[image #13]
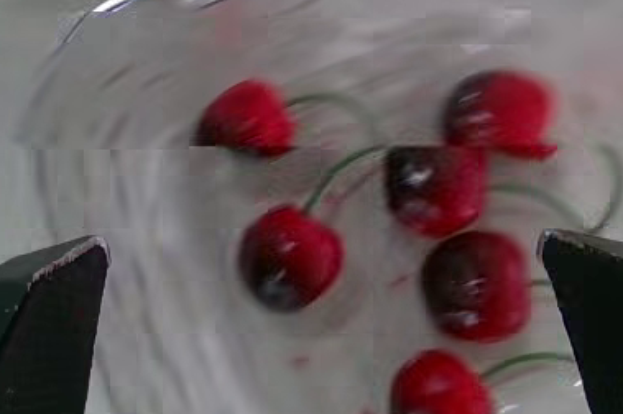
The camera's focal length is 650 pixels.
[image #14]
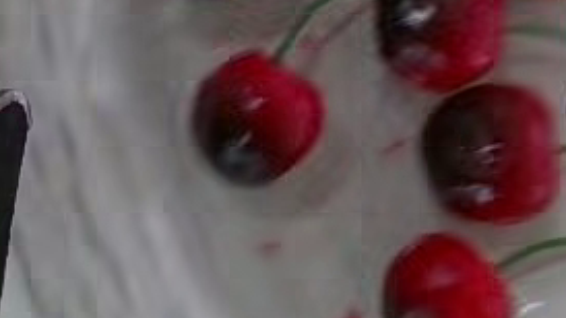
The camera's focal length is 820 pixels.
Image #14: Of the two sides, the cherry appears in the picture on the right.
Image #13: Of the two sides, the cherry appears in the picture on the right.
